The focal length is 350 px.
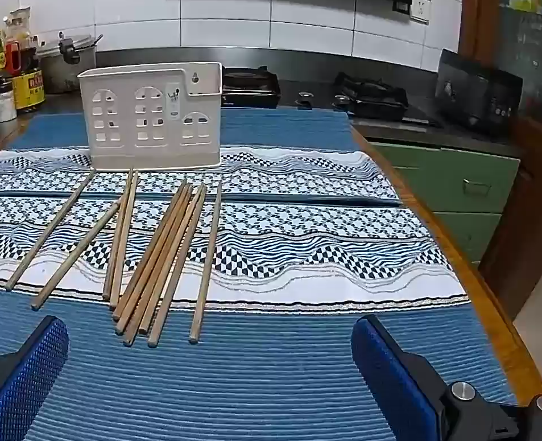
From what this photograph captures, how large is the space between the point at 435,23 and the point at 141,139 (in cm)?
138.0

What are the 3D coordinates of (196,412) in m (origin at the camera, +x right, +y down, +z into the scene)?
(-0.044, 0.126, 0.201)

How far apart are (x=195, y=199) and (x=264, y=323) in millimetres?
192

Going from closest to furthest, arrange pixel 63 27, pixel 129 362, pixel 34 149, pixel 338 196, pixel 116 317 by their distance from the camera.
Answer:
pixel 129 362, pixel 116 317, pixel 338 196, pixel 34 149, pixel 63 27

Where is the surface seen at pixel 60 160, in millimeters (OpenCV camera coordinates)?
(-339, -100, 489)

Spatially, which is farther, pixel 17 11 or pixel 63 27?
pixel 63 27

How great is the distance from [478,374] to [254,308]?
206mm

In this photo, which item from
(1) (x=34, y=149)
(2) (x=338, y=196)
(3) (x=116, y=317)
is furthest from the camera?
(1) (x=34, y=149)

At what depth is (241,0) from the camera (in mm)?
1091

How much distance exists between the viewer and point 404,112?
104.0cm

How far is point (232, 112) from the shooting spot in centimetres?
67.4

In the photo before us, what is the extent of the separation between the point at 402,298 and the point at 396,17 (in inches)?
51.20

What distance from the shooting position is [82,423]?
175mm

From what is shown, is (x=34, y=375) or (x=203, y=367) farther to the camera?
(x=203, y=367)

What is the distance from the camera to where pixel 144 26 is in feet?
3.553

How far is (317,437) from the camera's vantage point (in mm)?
195

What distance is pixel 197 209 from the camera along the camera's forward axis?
1.276ft

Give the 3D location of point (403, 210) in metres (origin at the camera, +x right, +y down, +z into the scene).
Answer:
(0.177, -0.013, 0.443)

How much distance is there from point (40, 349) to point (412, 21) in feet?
5.098

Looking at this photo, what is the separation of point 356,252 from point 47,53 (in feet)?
3.565

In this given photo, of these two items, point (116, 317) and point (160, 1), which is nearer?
point (116, 317)

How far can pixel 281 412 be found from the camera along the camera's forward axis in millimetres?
209

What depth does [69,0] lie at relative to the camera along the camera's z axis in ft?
3.140
